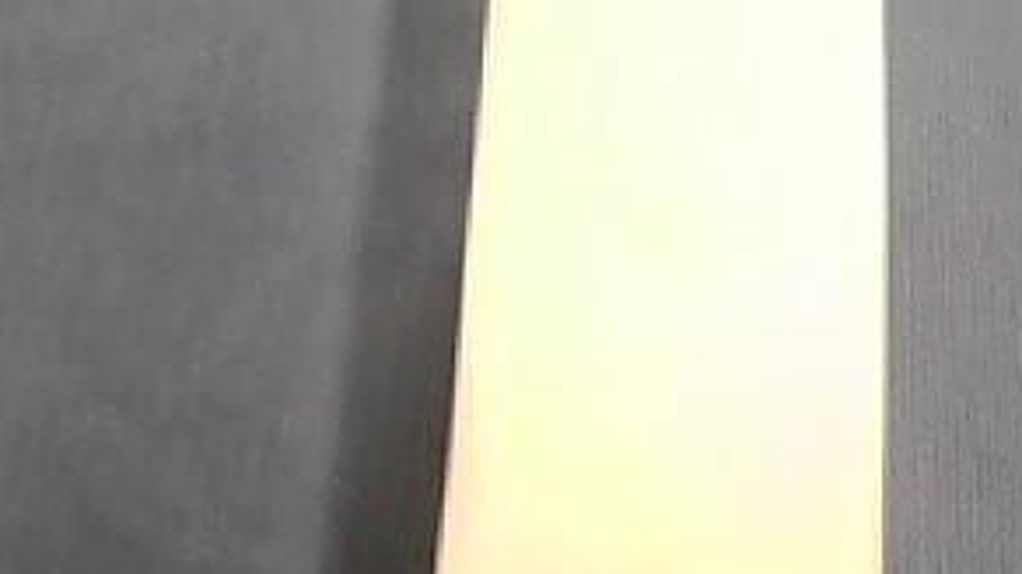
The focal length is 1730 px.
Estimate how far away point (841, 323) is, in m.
0.193
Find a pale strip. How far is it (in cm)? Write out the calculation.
Position in the image: (659, 558)
Edge pixels: (464, 358), (879, 398)
Apparent size = √((879 − 464)² + (398 − 358)²) = 417 px
Actual size ≈ 4.5 cm
Depth = focal length × actual size ÷ apparent size = 1730 × 4.5 ÷ 417 = 18.7 cm
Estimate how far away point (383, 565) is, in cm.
36.1
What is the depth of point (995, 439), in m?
0.399
